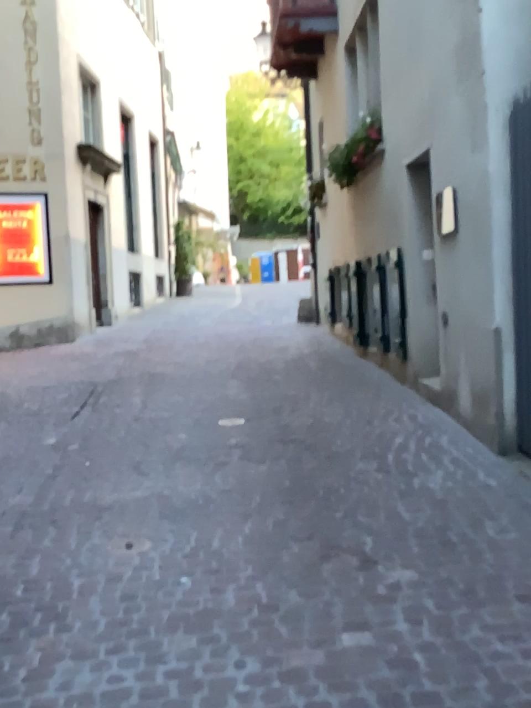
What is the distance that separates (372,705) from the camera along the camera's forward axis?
2.52m

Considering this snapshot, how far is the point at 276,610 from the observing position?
127 inches

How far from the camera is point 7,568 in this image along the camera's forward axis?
380cm

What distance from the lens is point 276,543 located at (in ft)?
12.8

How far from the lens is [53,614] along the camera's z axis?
132 inches

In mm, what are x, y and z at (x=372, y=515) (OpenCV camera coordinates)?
(514, 773, 4259)

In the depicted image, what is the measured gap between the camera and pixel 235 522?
13.8ft

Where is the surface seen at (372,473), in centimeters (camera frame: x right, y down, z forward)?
(60, 67, 499)

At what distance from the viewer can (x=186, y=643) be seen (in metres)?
3.02

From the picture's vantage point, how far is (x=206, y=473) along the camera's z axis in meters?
5.01

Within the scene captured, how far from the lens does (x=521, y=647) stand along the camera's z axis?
2843 millimetres
